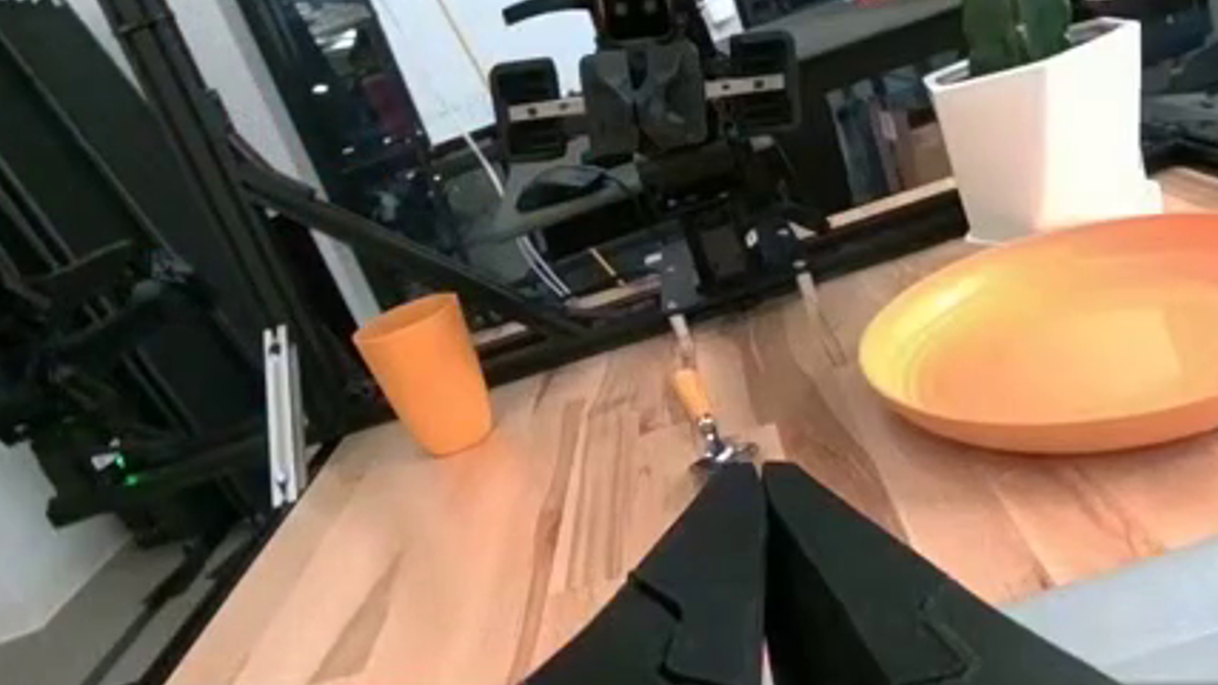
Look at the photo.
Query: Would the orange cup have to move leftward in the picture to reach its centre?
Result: no
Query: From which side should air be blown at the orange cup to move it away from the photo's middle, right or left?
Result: right
